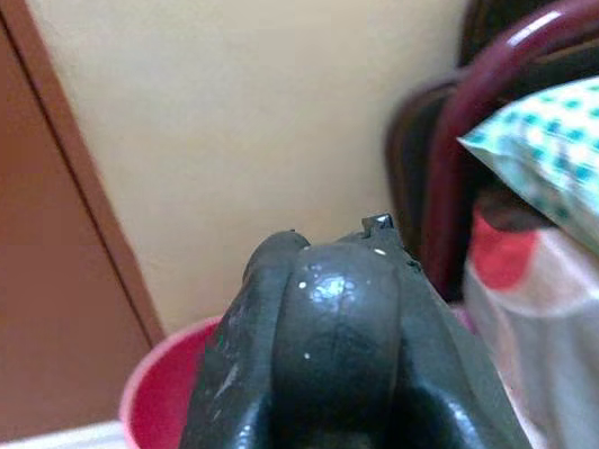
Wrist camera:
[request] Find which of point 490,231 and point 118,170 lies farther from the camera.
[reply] point 118,170
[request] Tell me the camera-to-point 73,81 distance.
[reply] 576 mm
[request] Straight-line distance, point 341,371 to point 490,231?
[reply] 514 mm
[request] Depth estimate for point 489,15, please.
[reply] 566 mm
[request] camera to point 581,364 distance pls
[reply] 412 mm
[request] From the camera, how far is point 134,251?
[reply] 721 mm
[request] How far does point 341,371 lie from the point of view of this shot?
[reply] 56 mm
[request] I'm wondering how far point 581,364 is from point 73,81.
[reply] 644 mm
